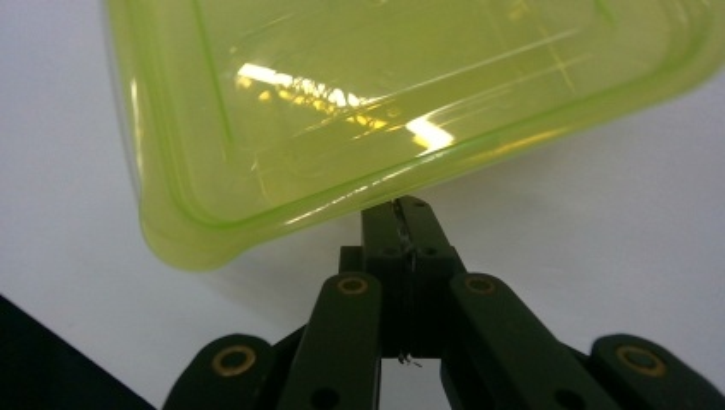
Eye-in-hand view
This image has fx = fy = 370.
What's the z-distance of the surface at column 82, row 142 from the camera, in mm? ~166 millimeters.
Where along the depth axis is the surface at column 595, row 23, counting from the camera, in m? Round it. ~0.14 meters.
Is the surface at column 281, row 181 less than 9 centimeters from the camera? No.
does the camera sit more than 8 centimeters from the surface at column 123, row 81 Yes.
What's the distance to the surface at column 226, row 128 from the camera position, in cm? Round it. ~16 centimeters.
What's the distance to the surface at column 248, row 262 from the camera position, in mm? ~145 millimeters.
